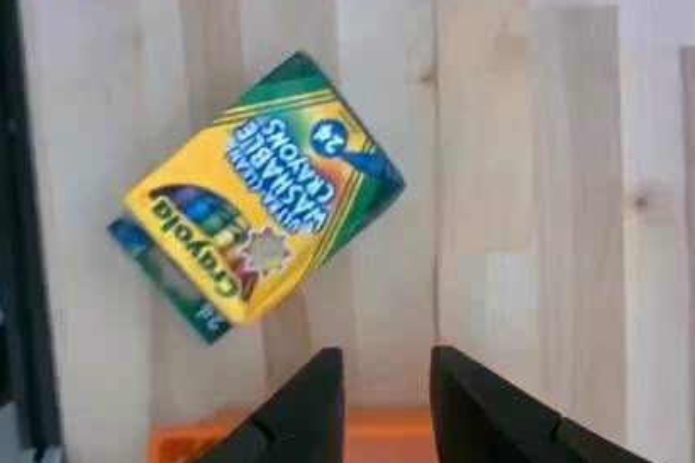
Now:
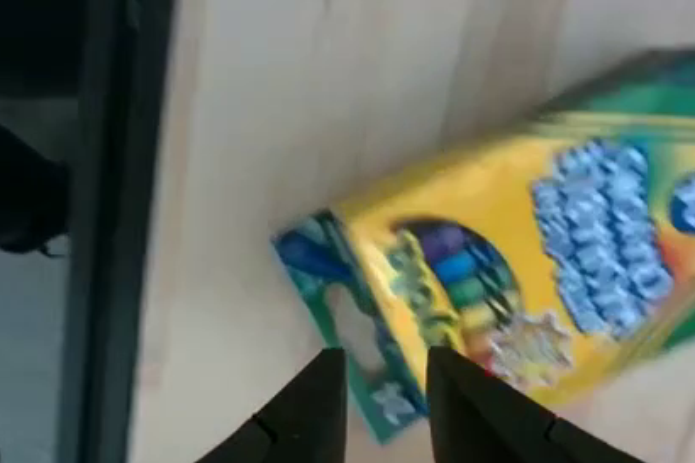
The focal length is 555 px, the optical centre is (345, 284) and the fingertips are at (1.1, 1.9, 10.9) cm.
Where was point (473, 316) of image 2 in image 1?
[220, 237]
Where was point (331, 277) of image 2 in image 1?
[148, 242]
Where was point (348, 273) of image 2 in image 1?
[144, 232]
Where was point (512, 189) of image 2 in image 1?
[214, 158]
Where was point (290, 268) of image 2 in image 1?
[123, 243]
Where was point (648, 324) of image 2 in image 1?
[331, 217]
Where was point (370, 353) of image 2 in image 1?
[186, 287]
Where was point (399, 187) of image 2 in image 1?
[149, 172]
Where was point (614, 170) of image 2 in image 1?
[269, 133]
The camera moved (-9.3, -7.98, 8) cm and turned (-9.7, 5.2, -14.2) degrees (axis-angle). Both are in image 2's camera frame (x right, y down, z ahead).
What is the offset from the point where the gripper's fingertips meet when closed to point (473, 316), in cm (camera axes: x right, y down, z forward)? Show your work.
Match in image 1: (220, 237)
Lens distortion: small
With the camera's turn undone = (220, 237) rotated by (9.7, -5.2, 14.2) degrees = (189, 101)
Parallax in x = 189 - 473 = -284 px
Pixels from centre = 189 - 345 = -156 px
Depth = (focal length × move right - pixels from centre × move ahead) / parallax = (555 × (-9.3) - (-156) × 8) / (-284) = (-5161.5 - (-1248)) / (-284) = -3913.5 / (-284) = 13.8 cm
Right of the camera = (x - centre x) × depth / focal length = (473 - 345) × 13.8 / 555 = 3.2 cm
Down from the camera = (y - centre y) × depth / focal length = (316 - 284) × 13.8 / 555 = 0.8 cm
Offset = (right, down, depth) - fingertips = (3.2, 0.8, 13.8) - (1.1, 1.9, 10.9) = (2.1, -1.1, 2.9) cm
Between the fingers? no
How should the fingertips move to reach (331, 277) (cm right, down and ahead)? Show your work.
Match in image 1: (148, 242)
Lens distortion: small
With the camera's turn undone = (148, 242) rotated by (9.7, -5.2, 14.2) degrees = (111, 85)
Parallax in x = 111 - 331 = -220 px
Pixels from centre = 111 - 345 = -234 px
Depth = (focal length × move right - pixels from centre × move ahead) / parallax = (555 × (-9.3) - (-234) × 8) / (-220) = (-5161.5 - (-1872)) / (-220) = -3289.5 / (-220) = 15.0 cm
Right of the camera = (x - centre x) × depth / focal length = (331 - 345) × 15.0 / 555 = -0.4 cm
Down from the camera = (y - centre y) × depth / focal length = (277 - 284) × 15.0 / 555 = -0.2 cm
Offset = (right, down, depth) - fingertips = (-0.4, -0.2, 15.0) - (1.1, 1.9, 10.9) = (-1.5, -2.1, 4.1) cm
Between the fingers? no
